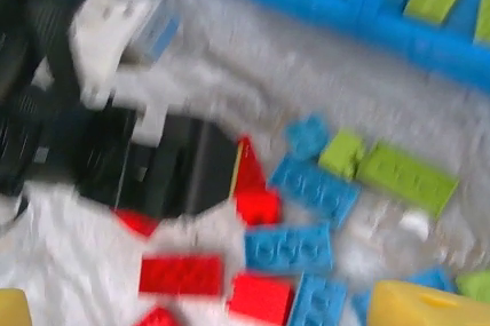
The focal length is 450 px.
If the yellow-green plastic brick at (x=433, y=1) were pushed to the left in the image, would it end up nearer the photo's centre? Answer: Yes
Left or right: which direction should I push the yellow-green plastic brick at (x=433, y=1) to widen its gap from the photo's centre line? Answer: Right
